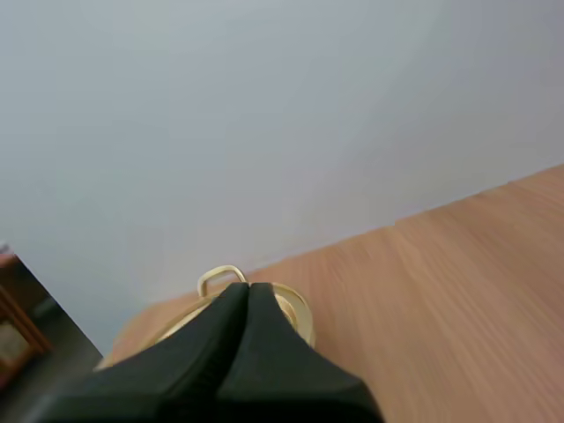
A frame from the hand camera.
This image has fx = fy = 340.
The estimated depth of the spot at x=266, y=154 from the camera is 18.1 in.
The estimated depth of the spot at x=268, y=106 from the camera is 17.1 in.
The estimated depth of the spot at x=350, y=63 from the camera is 16.3 in.
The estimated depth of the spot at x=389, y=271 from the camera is 15.7 in.
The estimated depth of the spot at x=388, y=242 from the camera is 17.9 in.
